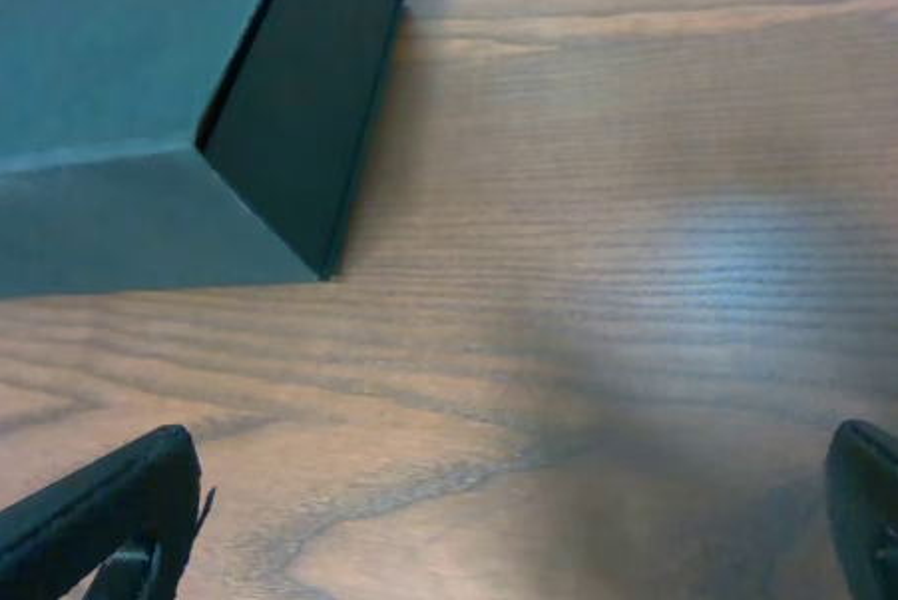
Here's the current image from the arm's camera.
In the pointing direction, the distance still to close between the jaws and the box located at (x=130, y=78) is 14.4 cm.
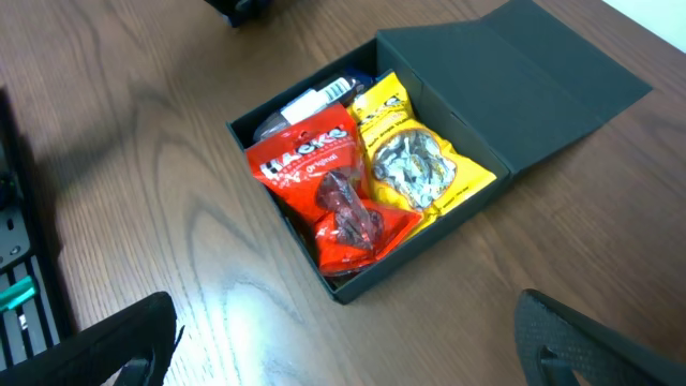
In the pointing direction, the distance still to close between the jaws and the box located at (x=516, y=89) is 31.3 cm.
